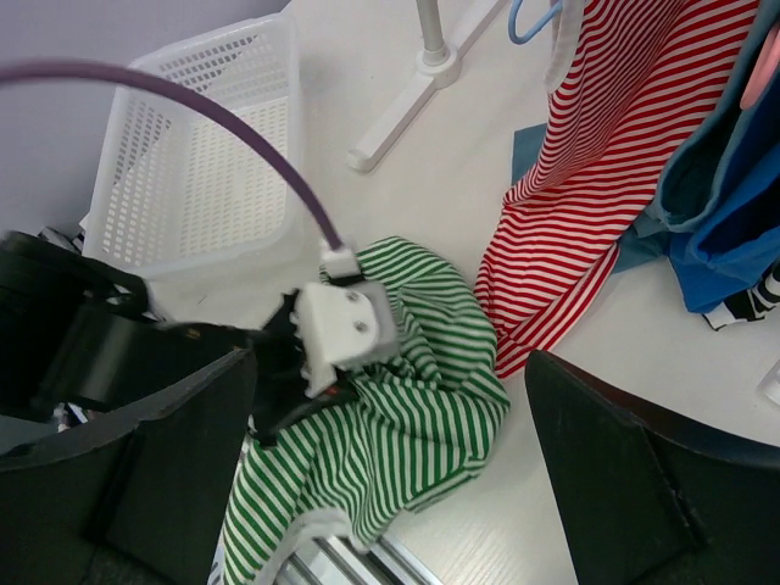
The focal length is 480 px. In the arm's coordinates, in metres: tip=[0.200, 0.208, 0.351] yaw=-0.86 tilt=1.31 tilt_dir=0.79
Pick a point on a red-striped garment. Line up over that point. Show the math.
Red-striped garment: at (653, 60)
Spot straight below the gripper: (481, 455)
Gap right in the image ~ 0.166 m
Gap up in the image ~ 0.274 m
Image right, in the arm's axes = (cos(yaw), sin(yaw)) = (cos(-0.86), sin(-0.86)) = (0.652, -0.758)
Image up, in the arm's axes = (-sin(yaw), cos(yaw)) = (0.758, 0.652)
Move = gap right * image right + gap up * image up = 0.166 * (0.652, -0.758) + 0.274 * (0.758, 0.652) = (0.316, 0.053) m
Goal = tip + move = (0.200, 0.208) + (0.316, 0.053) = (0.516, 0.261) m
Distance to move = sqrt(0.316**2 + 0.053**2) = 0.320 m
Lined up to begin with (within 0.02 m)? 0.320 >= 0.02, so no
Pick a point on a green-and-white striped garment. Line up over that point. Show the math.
Green-and-white striped garment: at (385, 453)
Spot straight below the gripper: (481, 455)
Gap right in the image ~ -0.080 m
Gap up in the image ~ 0.003 m
Image right, in the arm's axes = (cos(yaw), sin(yaw)) = (cos(-0.86), sin(-0.86)) = (0.652, -0.758)
Image up, in the arm's axes = (-sin(yaw), cos(yaw)) = (0.758, 0.652)
Move = gap right * image right + gap up * image up = -0.080 * (0.652, -0.758) + 0.003 * (0.758, 0.652) = (-0.050, 0.063) m
Goal = tip + move = (0.200, 0.208) + (-0.050, 0.063) = (0.150, 0.271) m
Distance to move = sqrt((-0.050)**2 + 0.063**2) = 0.080 m
Lined up to begin with (within 0.02 m)? 0.080 >= 0.02, so no
